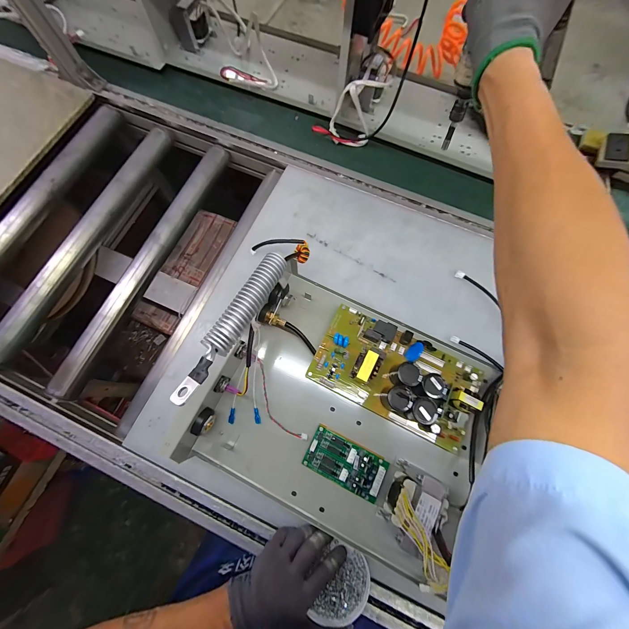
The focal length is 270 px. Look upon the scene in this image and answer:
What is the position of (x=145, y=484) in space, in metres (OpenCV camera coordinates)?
(-0.259, 0.261, 0.418)

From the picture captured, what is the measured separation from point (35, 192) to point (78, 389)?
17.21 inches

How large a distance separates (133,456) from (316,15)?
106.7 centimetres

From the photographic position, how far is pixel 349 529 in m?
0.380

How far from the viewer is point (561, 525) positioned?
0.130m

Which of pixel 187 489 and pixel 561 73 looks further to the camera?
pixel 561 73

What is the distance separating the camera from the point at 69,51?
22.61 inches

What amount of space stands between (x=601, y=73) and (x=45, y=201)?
4.285 ft

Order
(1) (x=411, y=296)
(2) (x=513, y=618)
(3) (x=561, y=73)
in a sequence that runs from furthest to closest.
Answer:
1. (3) (x=561, y=73)
2. (1) (x=411, y=296)
3. (2) (x=513, y=618)

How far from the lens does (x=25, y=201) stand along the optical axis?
57.1 cm

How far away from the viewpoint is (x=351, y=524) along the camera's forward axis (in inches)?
15.11

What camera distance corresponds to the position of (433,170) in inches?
22.39

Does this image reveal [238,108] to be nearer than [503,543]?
No

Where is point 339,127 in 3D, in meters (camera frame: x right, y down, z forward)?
(0.055, -0.408, 0.594)

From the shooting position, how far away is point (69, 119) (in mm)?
598

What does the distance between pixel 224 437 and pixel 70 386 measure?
306 millimetres

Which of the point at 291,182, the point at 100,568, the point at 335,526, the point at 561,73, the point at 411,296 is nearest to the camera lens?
the point at 335,526

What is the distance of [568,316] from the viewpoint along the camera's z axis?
0.559 feet

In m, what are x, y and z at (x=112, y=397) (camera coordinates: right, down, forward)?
(-0.628, 0.257, 0.849)

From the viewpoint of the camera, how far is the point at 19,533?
897 mm

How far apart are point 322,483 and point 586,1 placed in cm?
133.8

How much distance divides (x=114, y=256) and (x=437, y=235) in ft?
2.845

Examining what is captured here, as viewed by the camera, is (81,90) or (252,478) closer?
(252,478)
